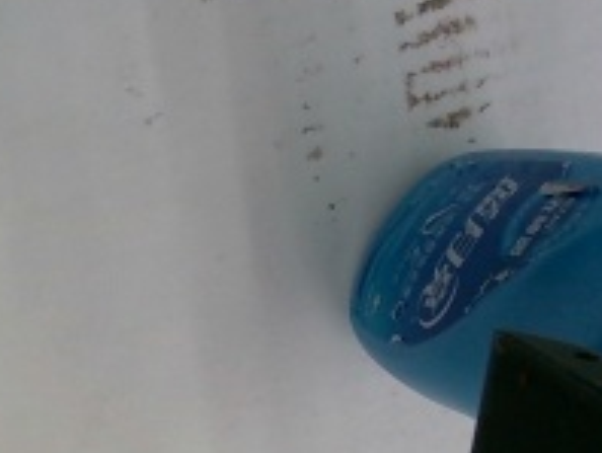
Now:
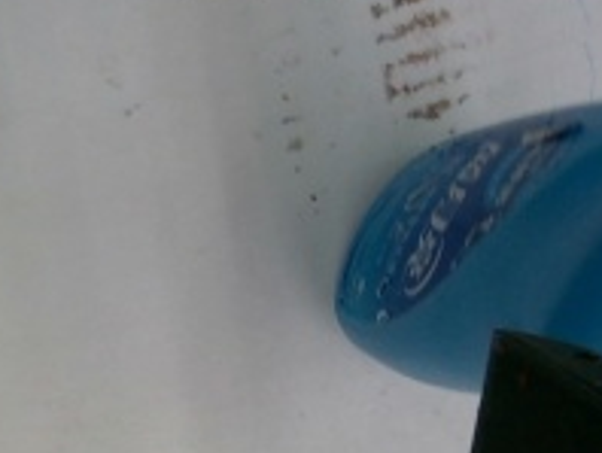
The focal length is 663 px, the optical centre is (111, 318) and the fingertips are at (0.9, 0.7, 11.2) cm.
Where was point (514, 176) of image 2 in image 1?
[530, 228]
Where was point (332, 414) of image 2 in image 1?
[344, 414]
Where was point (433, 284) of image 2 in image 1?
[447, 322]
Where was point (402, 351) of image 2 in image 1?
[418, 374]
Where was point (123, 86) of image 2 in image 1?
[144, 95]
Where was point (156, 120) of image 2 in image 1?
[177, 129]
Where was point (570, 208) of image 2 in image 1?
[581, 283]
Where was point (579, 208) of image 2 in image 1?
[590, 286]
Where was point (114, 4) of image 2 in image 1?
[134, 11]
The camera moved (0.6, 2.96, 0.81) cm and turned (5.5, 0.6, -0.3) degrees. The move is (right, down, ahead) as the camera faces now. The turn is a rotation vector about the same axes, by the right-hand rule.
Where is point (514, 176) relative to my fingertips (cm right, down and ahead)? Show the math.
Same point in image 1: (530, 228)
Lens distortion: small
Without the rotation = (530, 228) rotated by (-5.5, -0.6, 0.3) degrees = (517, 295)
Parallax in y = 295 - 176 = 119 px
Pixels from centre = 295 - 318 = -23 px
Depth = (focal length · move down - pixels from centre · move ahead) / parallax = (663 · 2.96 - (-23) · 0.81) / 119 = (1962.48 - (-18.63)) / 119 = 1981.11 / 119 = 16.6 cm
Right of the camera = (x - centre x) · depth / focal length = (514 - 111) · 16.6 / 663 = 10.1 cm
Down from the camera = (y - centre y) · depth / focal length = (176 - 318) · 16.6 / 663 = -3.6 cm
Offset = (right, down, depth) - fingertips = (10.1, -3.6, 16.6) - (0.9, 0.7, 11.2) = (9.2, -4.3, 5.4) cm
Would the fingertips close on that exact spot? no
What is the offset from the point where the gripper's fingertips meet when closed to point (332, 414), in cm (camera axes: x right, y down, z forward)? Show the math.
Same point in image 1: (344, 414)
Lens distortion: small
Without the rotation = (344, 414) rotated by (-5.5, -0.6, 0.3) degrees = (340, 481)
Parallax in y = 481 - 414 = 67 px
Pixels from centre = 481 - 318 = 163 px
Depth = (focal length · move down - pixels from centre · move ahead) / parallax = (663 · 2.96 - 163 · 0.81) / 67 = (1962.48 - 132.03) / 67 = 1830.45 / 67 = 27.3 cm
Right of the camera = (x - centre x) · depth / focal length = (332 - 111) · 27.3 / 663 = 9.1 cm
Down from the camera = (y - centre y) · depth / focal length = (414 - 318) · 27.3 / 663 = 4.0 cm
Offset = (right, down, depth) - fingertips = (9.1, 4.0, 27.3) - (0.9, 0.7, 11.2) = (8.2, 3.3, 16.1) cm
Would the fingertips close on that exact spot? no
